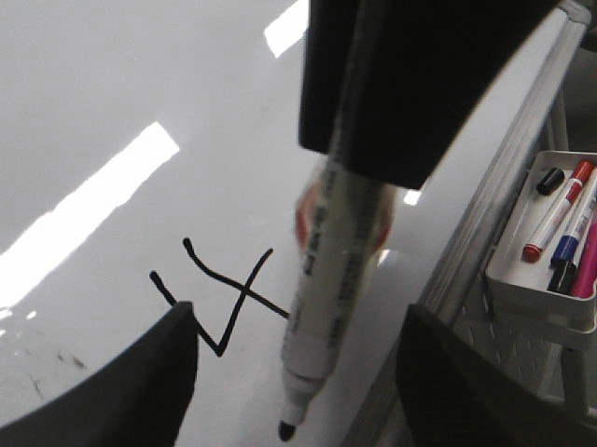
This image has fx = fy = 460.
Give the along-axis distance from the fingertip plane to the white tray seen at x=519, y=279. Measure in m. about 0.273m
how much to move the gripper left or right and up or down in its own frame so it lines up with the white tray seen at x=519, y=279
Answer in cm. 20.5cm to the right; 14.1cm down
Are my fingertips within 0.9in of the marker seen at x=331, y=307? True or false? true
